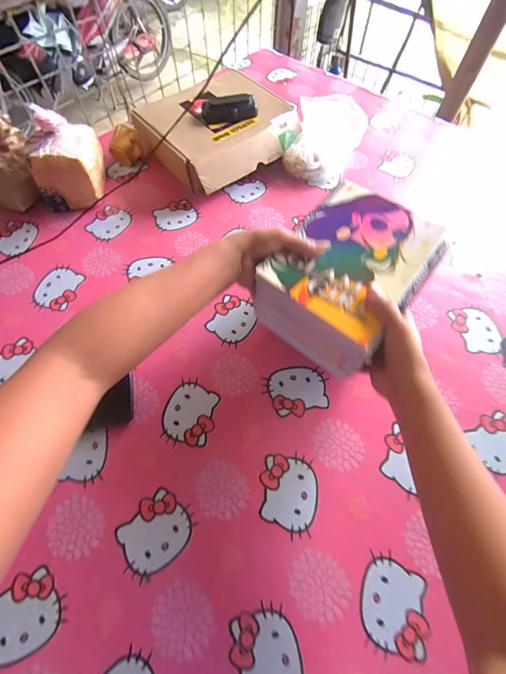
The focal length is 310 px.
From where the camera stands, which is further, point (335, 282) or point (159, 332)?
point (335, 282)

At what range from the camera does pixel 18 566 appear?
353mm

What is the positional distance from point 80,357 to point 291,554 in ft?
1.042

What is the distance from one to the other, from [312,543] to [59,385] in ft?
1.067

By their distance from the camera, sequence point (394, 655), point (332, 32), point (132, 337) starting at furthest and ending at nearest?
point (332, 32) → point (394, 655) → point (132, 337)

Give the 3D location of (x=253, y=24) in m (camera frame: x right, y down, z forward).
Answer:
(0.003, -0.899, 0.900)

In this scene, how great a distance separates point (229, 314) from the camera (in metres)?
0.506

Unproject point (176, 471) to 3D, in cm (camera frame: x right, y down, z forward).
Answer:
(-9.9, 17.2, 40.1)

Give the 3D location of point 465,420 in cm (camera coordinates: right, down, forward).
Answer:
(29.0, 11.5, 42.8)

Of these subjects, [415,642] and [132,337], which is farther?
[415,642]

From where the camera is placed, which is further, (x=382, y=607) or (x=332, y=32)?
(x=332, y=32)

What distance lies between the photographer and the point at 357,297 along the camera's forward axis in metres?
0.349

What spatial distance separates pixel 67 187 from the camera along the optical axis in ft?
1.844

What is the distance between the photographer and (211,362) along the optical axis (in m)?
0.467

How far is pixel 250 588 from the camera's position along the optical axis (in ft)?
1.143

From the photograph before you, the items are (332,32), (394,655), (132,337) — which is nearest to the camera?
(132,337)

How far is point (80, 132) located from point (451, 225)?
2.286 feet

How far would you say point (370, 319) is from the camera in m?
0.338

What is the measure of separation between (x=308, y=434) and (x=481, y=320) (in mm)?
343

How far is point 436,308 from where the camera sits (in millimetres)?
513

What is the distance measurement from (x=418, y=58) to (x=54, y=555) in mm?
1921

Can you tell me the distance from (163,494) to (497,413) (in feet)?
1.526

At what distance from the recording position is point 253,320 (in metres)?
0.502
